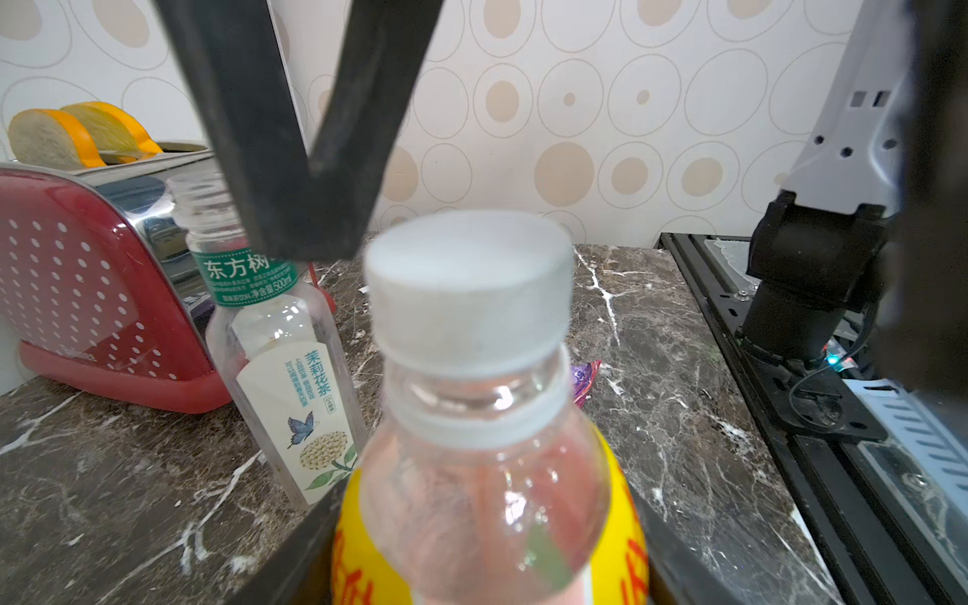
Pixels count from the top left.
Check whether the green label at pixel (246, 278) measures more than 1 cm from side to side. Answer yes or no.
yes
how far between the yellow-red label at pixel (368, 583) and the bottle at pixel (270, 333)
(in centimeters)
14.5
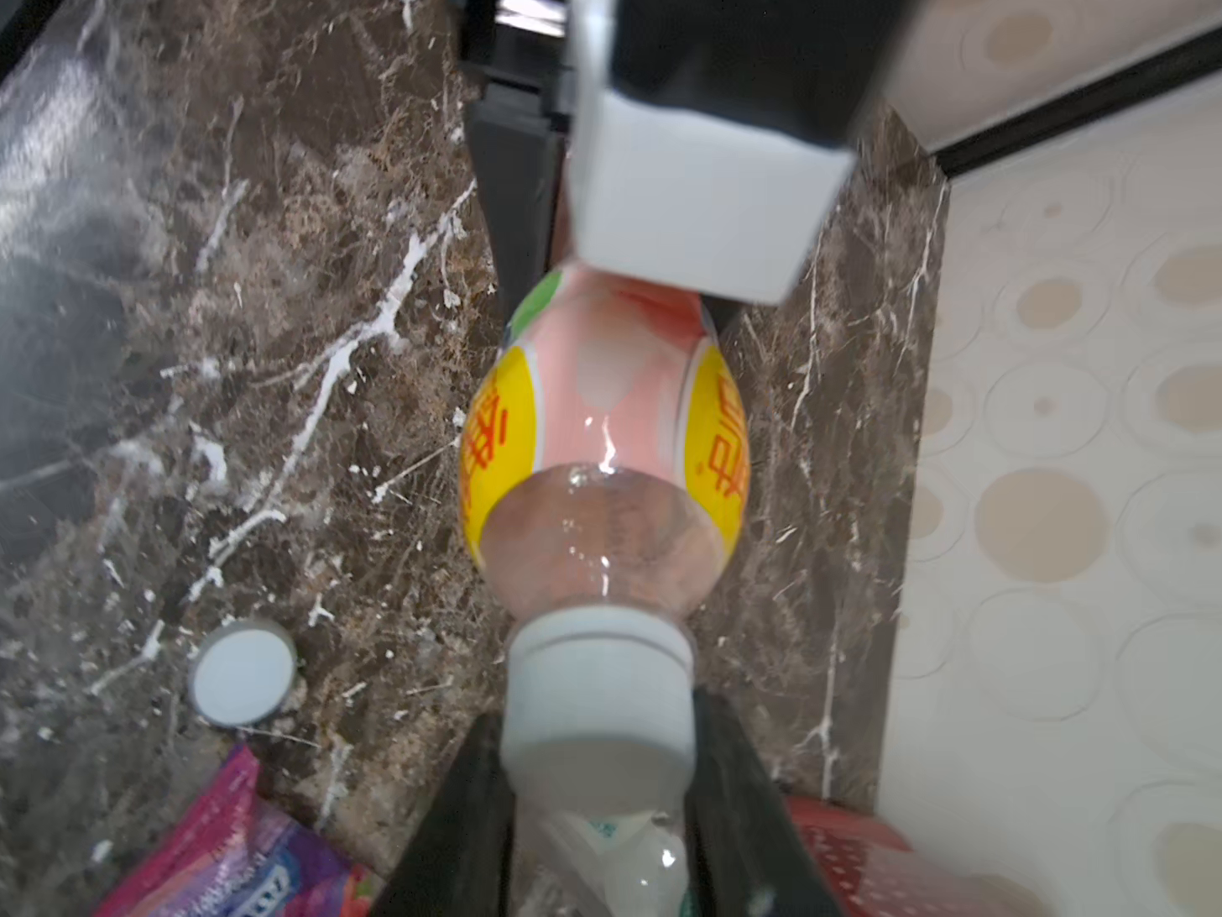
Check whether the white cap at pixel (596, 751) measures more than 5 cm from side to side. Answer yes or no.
no
